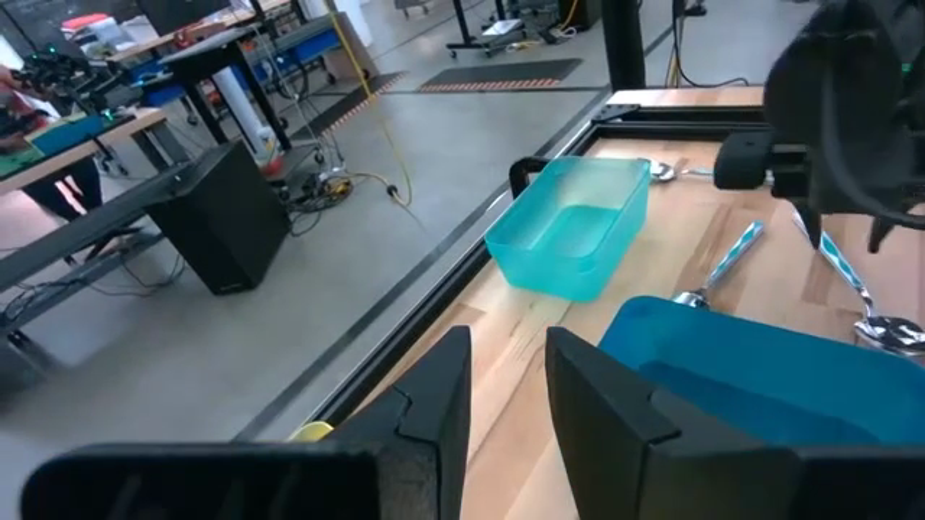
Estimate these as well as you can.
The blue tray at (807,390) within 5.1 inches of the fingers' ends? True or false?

false

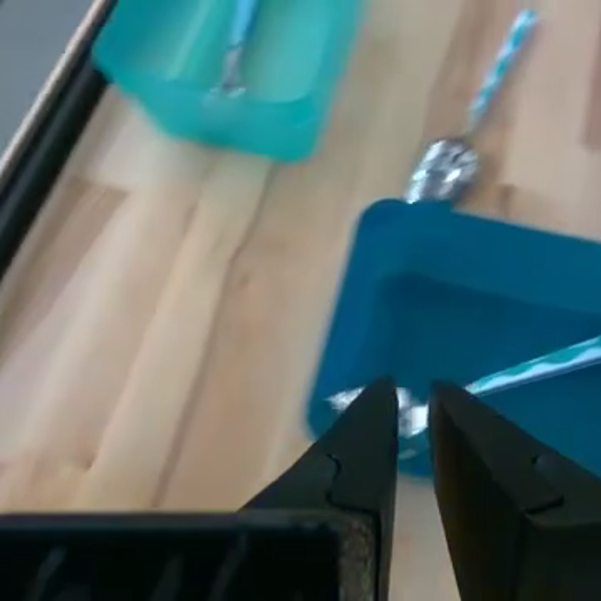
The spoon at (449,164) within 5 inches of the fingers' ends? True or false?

false

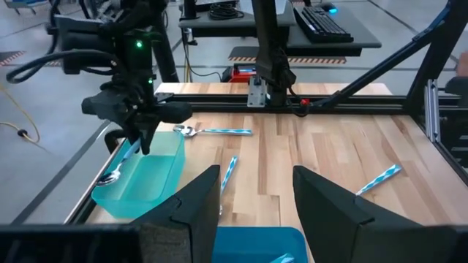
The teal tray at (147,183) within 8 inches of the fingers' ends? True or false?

false

